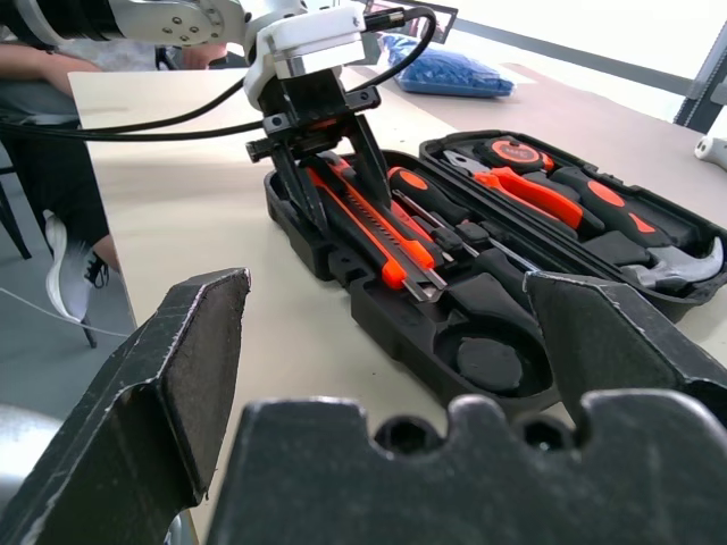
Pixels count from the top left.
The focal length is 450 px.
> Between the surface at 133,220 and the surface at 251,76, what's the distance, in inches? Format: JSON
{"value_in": 5.2}
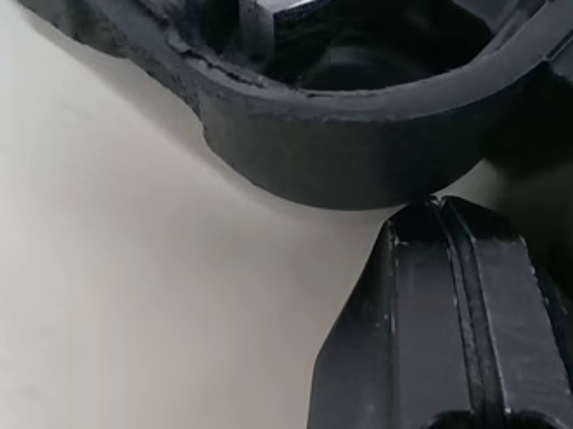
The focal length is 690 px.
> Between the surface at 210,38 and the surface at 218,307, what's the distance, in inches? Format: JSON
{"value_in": 1.4}
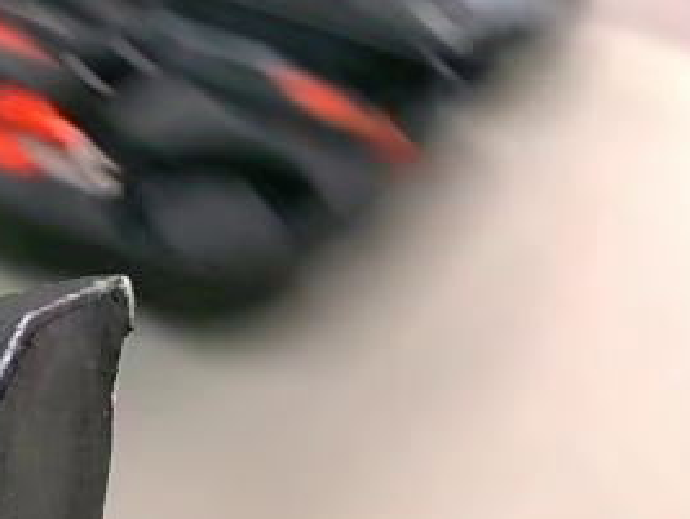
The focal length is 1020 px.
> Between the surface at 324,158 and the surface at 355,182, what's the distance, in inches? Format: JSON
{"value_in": 0.6}
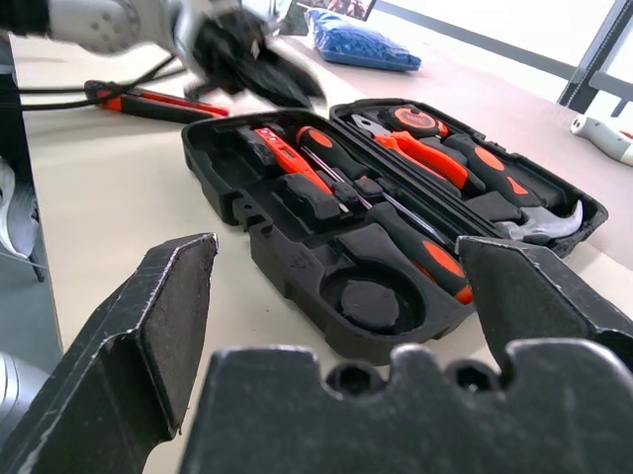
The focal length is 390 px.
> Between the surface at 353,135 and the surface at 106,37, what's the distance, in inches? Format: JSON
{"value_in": 8.6}
